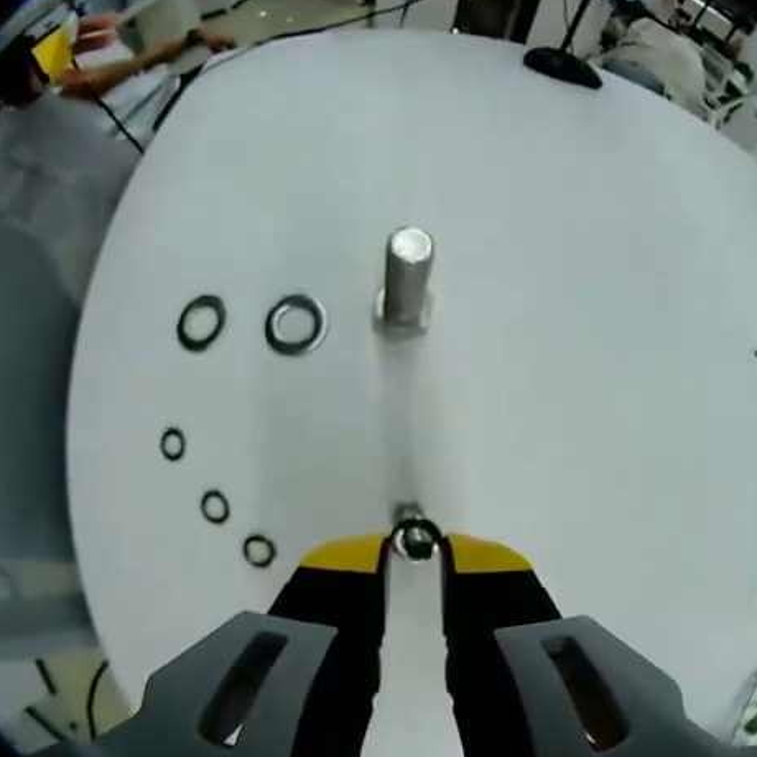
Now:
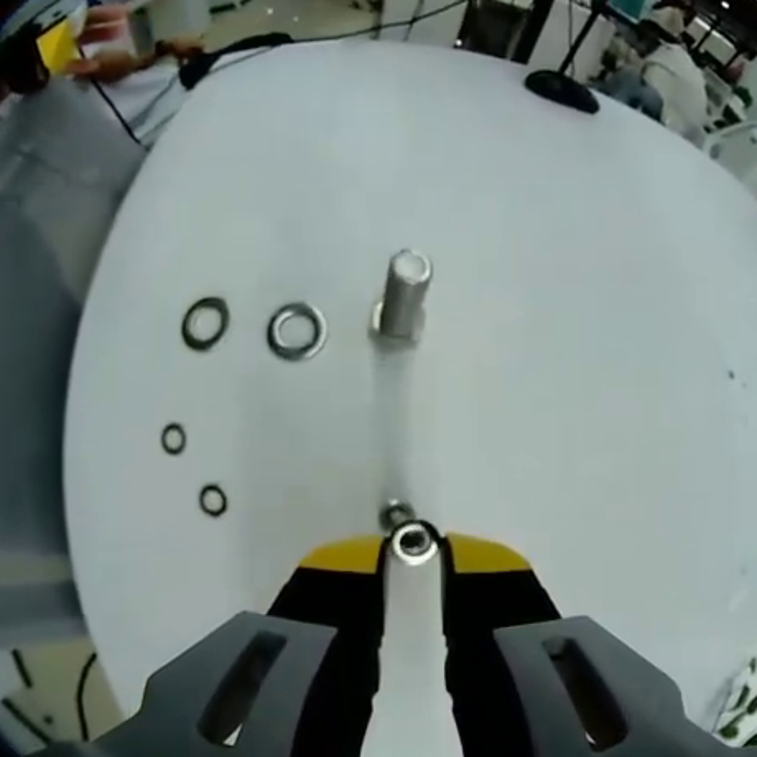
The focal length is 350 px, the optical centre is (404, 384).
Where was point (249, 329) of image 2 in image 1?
[246, 326]
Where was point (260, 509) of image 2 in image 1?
[264, 514]
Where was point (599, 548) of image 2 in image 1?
[625, 545]
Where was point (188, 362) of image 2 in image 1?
[185, 363]
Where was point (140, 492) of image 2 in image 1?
[142, 499]
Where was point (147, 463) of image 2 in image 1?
[147, 470]
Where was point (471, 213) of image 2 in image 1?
[476, 193]
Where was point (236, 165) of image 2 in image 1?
[229, 160]
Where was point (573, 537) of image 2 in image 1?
[597, 534]
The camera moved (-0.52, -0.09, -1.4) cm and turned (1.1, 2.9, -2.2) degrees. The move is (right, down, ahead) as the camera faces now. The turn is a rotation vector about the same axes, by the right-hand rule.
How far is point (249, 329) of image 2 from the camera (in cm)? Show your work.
In image 1: (246, 326)
Lens distortion: too large to triangulate
Depth by eye ~ 19.3 cm
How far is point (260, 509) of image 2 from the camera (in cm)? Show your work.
In image 1: (264, 514)
Lens distortion: too large to triangulate
Depth by eye ~ 17.1 cm
